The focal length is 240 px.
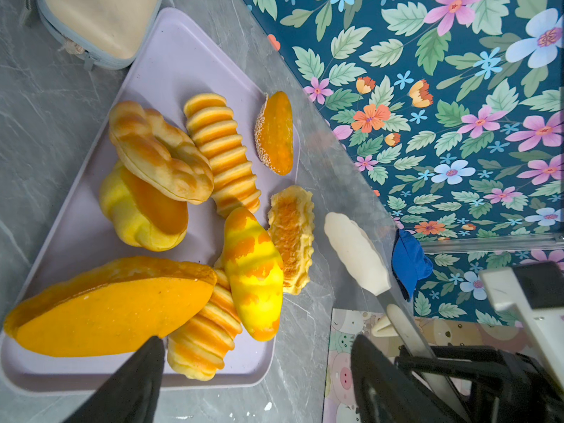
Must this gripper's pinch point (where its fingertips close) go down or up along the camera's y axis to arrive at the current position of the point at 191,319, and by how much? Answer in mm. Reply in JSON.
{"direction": "down", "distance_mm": 46}

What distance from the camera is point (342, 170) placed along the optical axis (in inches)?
22.97

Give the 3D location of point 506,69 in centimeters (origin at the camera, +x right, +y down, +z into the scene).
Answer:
(38.6, -23.0, 45.3)

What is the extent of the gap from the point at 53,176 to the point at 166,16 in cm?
21.9

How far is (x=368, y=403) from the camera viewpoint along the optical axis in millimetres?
84

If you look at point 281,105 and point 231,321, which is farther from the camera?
point 281,105

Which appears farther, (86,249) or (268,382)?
(268,382)

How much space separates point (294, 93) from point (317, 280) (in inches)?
13.48

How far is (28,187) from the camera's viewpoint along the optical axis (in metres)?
0.16

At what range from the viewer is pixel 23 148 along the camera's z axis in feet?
0.54

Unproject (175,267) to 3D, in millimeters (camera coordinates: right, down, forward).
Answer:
(-89, 43, 187)

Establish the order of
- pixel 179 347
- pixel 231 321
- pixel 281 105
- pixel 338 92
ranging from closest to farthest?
pixel 179 347
pixel 231 321
pixel 281 105
pixel 338 92

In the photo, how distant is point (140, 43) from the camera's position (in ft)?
0.71

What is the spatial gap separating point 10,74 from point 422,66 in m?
0.58

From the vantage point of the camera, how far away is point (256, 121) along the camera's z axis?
0.37 m

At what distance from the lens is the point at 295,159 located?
1.391ft

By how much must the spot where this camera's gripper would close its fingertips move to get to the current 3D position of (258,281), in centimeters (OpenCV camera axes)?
(-1.4, 1.1, 13.2)

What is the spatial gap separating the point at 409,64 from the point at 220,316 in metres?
0.52

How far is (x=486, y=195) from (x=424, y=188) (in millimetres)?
149

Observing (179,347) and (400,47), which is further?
(400,47)

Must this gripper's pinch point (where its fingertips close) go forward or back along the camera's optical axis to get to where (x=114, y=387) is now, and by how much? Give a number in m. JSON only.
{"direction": "back", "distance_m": 0.031}

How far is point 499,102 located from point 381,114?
0.20 meters

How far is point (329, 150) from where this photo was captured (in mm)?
552

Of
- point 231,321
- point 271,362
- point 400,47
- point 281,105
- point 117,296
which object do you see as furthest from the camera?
point 400,47

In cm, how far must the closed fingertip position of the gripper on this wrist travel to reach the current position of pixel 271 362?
25.2

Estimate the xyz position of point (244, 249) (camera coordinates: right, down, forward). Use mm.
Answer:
(-39, 36, 231)

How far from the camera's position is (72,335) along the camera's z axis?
0.474 feet
